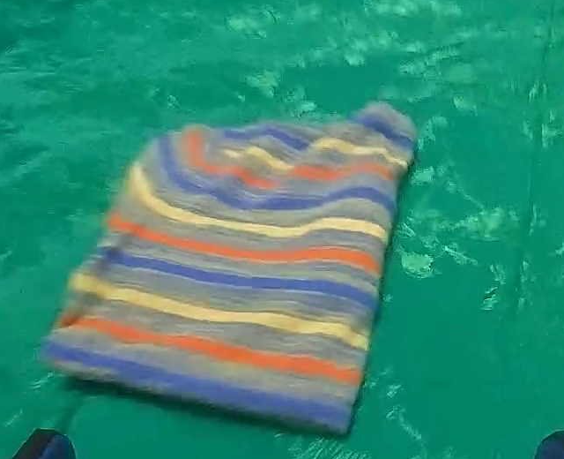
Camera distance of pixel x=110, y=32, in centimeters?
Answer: Around 75.6 cm.
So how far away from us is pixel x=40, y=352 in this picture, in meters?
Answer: Around 0.335 m.
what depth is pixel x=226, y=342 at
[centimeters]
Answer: Around 30.6 cm.
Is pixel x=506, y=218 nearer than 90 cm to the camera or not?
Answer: Yep.
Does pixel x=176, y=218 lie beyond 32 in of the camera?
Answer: Nope.
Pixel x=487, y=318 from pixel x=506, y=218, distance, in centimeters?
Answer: Around 9.1 cm.
